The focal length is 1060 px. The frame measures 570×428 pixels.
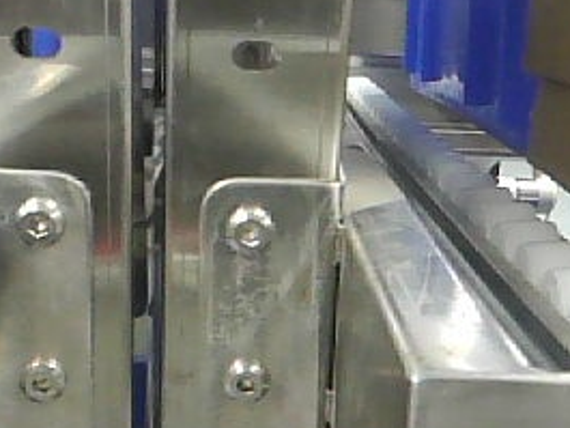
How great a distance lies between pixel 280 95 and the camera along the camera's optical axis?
280 mm

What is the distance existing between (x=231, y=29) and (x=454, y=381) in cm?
12.0

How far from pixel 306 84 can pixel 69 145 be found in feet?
0.214

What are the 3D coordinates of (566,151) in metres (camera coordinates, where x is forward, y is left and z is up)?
(0.516, -0.132, 0.029)

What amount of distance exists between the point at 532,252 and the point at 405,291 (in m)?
0.170

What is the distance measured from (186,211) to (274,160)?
32mm

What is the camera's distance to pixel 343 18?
28.7 cm

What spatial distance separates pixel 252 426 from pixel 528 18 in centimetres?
33.5

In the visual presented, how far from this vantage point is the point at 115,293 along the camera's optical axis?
294 mm

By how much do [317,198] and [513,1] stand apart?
0.354 metres

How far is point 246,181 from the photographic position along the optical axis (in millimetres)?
283

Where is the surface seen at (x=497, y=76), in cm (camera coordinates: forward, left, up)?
(65.5, -12.7, 8.3)

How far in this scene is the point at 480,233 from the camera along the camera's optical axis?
46.9 centimetres

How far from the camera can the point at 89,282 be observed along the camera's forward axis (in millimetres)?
302

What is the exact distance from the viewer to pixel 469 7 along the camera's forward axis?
0.744m

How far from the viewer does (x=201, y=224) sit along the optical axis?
27.5 centimetres

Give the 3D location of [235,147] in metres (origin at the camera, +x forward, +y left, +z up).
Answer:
(0.272, 0.013, 0.017)

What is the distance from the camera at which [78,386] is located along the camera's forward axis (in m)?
0.313
